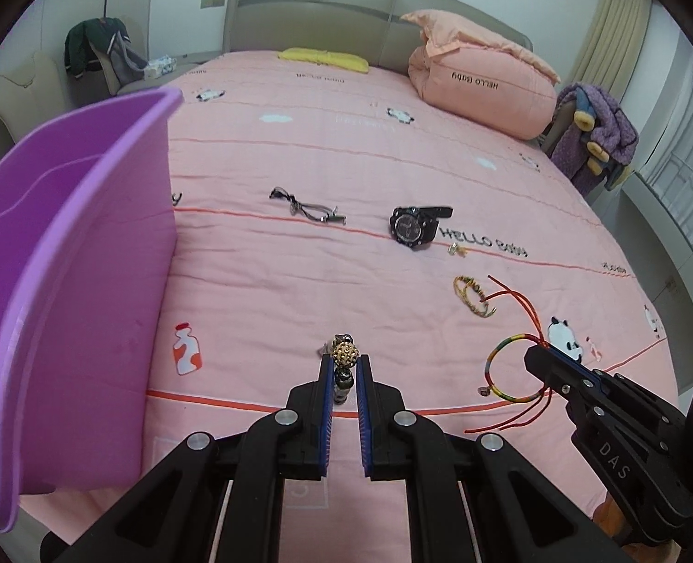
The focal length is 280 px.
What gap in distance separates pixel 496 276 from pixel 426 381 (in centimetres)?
22.8

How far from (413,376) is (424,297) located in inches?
4.14

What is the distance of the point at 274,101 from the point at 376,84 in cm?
61.7

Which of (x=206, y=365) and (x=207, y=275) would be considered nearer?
(x=206, y=365)

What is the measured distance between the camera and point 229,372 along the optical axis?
23.0cm

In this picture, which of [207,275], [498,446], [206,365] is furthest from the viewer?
[207,275]

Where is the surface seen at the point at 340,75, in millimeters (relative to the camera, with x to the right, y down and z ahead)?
(-26, -927, 1028)

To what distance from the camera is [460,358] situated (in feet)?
0.935

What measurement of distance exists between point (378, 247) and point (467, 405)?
226 mm

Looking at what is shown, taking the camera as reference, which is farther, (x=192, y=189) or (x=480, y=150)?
(x=480, y=150)

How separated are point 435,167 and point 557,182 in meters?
0.718

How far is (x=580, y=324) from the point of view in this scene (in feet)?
1.234

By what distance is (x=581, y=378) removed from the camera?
0.108m

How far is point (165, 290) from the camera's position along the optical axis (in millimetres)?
265

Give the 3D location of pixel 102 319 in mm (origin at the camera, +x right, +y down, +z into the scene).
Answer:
(-155, 22, 128)

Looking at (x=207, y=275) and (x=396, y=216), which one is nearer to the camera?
(x=207, y=275)

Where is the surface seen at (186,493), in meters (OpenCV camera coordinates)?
(-0.035, 0.046, 0.042)

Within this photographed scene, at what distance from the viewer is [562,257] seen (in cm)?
49.8

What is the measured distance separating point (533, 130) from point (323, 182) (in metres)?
1.178

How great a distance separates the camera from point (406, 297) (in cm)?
32.6

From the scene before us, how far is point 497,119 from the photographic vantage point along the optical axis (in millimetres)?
959

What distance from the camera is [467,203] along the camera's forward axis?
0.510 m

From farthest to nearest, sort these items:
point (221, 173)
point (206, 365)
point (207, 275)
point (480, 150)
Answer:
point (480, 150) → point (221, 173) → point (207, 275) → point (206, 365)
